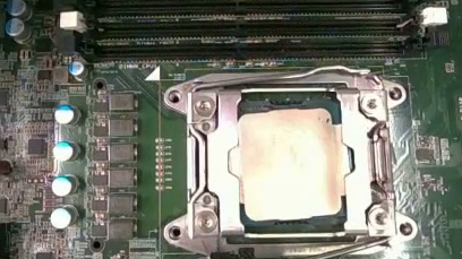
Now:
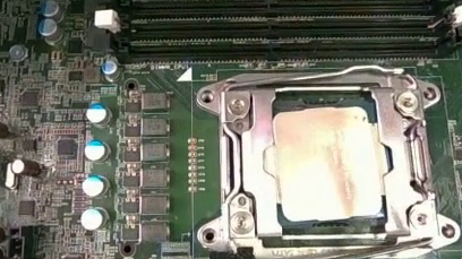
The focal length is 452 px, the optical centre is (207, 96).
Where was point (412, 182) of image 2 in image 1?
[373, 182]
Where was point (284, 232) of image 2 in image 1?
[247, 230]
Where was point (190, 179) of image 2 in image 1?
[157, 178]
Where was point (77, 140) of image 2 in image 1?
[47, 140]
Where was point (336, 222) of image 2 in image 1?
[297, 221]
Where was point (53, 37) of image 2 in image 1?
[21, 36]
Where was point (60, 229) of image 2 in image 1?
[32, 225]
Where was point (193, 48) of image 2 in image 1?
[161, 47]
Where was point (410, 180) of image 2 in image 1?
[371, 180]
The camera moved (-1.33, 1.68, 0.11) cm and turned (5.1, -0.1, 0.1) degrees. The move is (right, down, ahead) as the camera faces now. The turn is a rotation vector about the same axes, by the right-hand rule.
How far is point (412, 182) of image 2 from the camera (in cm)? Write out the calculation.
Same point in image 1: (373, 182)
Lens distortion: small
Corrected for the turn = (373, 182) rotated by (-5.1, 0.1, -0.1) degrees = (378, 224)
Disparity in y = 224 - 182 = 42 px
Pixels from centre = 224 - 96 = 128 px
Depth = (focal length × move down - pixels from centre × move ahead) / disparity = (452 × 1.68 - 128 × 0.11) / 42 = (759.36 - 14.08) / 42 = 745.28 / 42 = 17.7 cm
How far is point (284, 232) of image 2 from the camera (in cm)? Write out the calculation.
Same point in image 1: (247, 230)
Lens distortion: small
Corrected for the turn = (247, 230) rotated by (-5.1, 0.1, -0.1) degrees = (249, 275)
Disparity in y = 275 - 232 = 43 px
Pixels from centre = 275 - 96 = 179 px
Depth = (focal length × move down - pixels from centre × move ahead) / disparity = (452 × 1.68 - 179 × 0.11) / 43 = (759.36 - 19.69) / 43 = 739.67 / 43 = 17.2 cm
